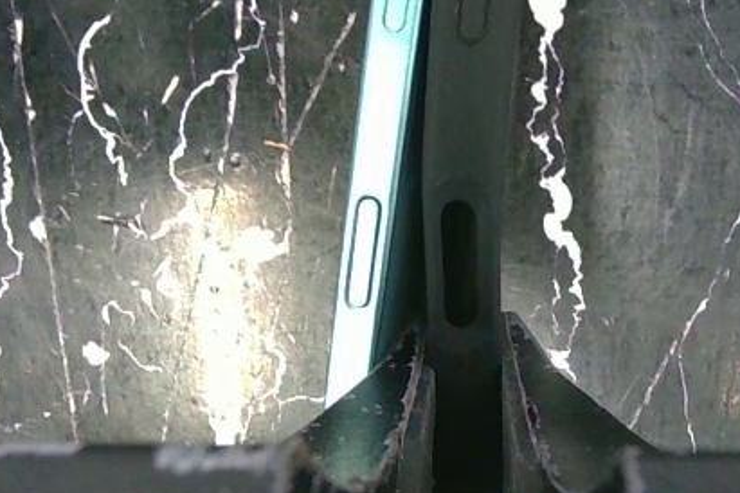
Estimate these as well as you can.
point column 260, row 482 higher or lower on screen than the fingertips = Lower
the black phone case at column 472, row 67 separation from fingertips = 6.7 cm
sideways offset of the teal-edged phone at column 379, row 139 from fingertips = Left by 1.2 cm
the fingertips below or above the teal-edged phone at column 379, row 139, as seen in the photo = Below
